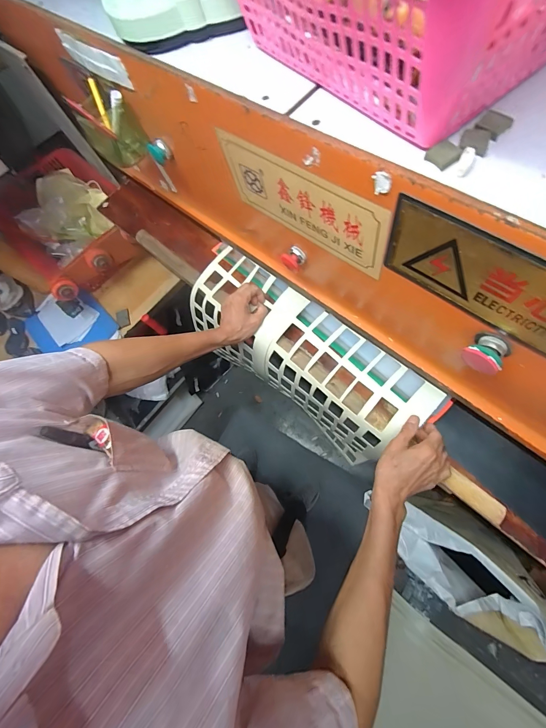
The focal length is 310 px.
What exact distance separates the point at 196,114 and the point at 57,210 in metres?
0.912

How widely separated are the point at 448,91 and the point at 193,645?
43.8cm

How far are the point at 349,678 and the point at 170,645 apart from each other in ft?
0.726

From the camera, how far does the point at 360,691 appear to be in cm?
31.8

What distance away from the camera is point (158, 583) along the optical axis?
0.802ft

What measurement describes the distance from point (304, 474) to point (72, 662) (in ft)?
4.326

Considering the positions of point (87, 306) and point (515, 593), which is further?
point (87, 306)

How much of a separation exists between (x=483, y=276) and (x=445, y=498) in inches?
50.69

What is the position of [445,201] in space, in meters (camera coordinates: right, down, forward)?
(0.146, -0.138, 0.240)

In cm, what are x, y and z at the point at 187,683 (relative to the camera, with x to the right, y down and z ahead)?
(-5.1, 19.6, 20.8)

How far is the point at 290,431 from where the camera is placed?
5.037ft

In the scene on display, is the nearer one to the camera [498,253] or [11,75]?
[498,253]

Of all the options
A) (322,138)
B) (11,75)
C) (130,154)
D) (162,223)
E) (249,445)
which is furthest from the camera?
(249,445)

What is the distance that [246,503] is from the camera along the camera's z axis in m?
0.365

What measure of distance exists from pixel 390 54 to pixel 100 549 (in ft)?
1.372

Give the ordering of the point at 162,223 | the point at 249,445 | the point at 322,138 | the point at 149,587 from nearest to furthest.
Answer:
the point at 149,587 < the point at 322,138 < the point at 162,223 < the point at 249,445

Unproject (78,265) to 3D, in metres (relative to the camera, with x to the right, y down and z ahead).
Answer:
(-0.554, -0.292, 0.912)

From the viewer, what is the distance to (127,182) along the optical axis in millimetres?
939

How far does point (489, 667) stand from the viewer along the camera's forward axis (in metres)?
0.677

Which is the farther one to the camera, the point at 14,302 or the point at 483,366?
the point at 14,302

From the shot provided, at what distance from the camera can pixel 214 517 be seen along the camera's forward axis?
333mm

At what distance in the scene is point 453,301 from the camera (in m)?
0.324

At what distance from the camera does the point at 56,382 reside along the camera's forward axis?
36.5cm
